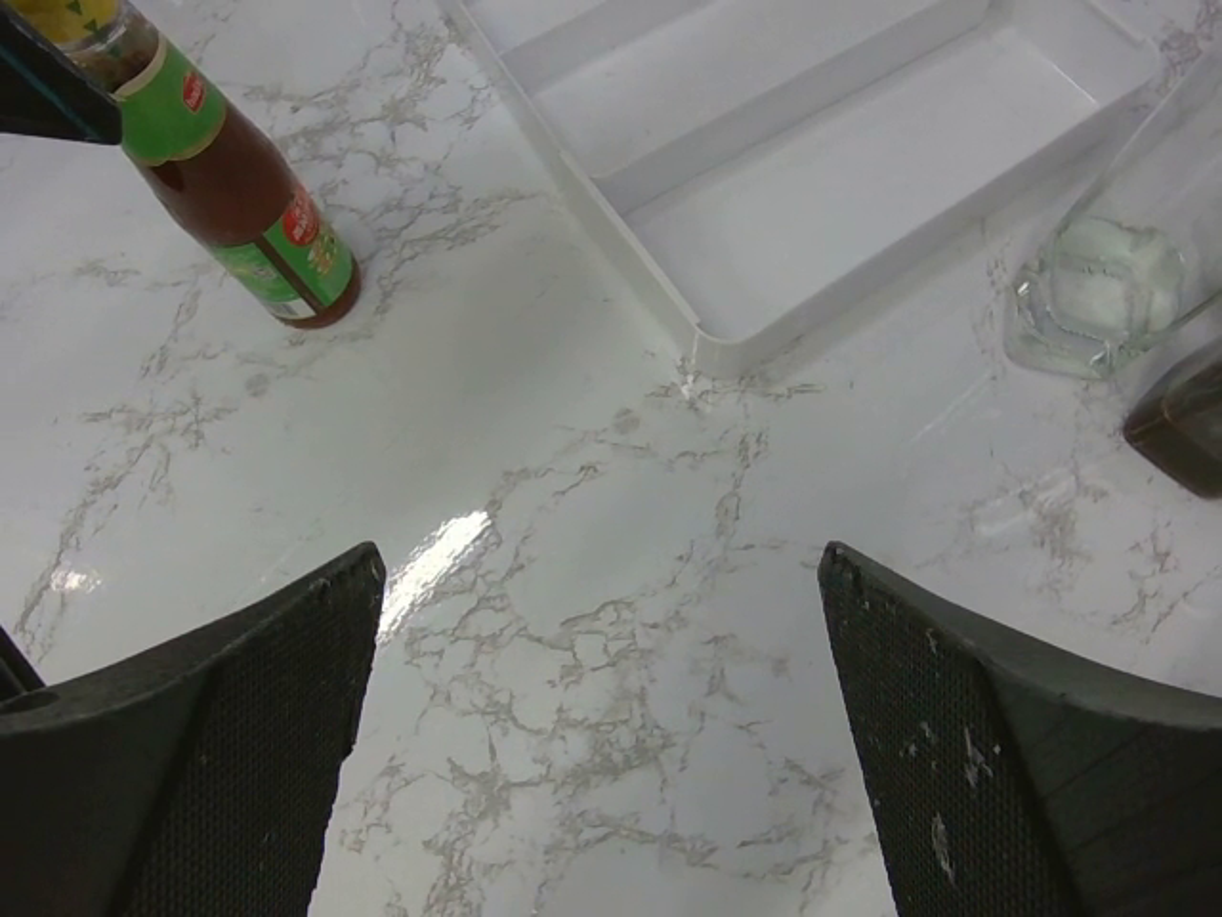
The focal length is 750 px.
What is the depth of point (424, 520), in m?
0.360
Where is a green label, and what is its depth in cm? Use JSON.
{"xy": [172, 106], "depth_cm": 26.1}
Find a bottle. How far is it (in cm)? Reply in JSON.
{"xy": [222, 180], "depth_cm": 29.1}
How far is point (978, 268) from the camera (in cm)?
37.7
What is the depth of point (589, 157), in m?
0.409
